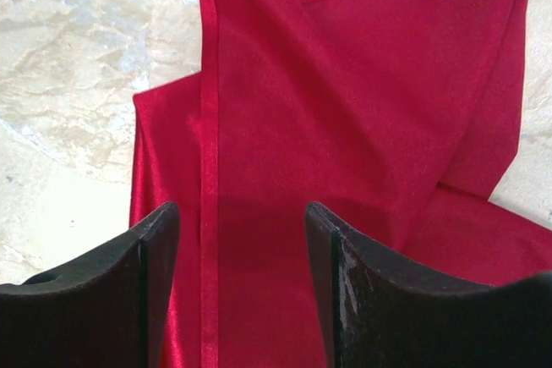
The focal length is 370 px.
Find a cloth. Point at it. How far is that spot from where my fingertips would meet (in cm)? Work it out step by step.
Where the fingertips would meet: at (241, 208), depth ≈ 15.0 cm
Cloth: at (347, 109), depth ≈ 16.4 cm
Ahead = object depth - fingertip depth = 16.4 - 15.0 = 1.4 cm
Right of the fingertips ≈ 4.7 cm
Down from the fingertips ≈ -4.3 cm
Straight-line distance = √(ahead² + right² + down²) = √(1.4² + 4.7² + (-4.3)²) = 6.5 cm
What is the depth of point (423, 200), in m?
0.166
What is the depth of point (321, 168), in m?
0.176
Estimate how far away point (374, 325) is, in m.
0.071
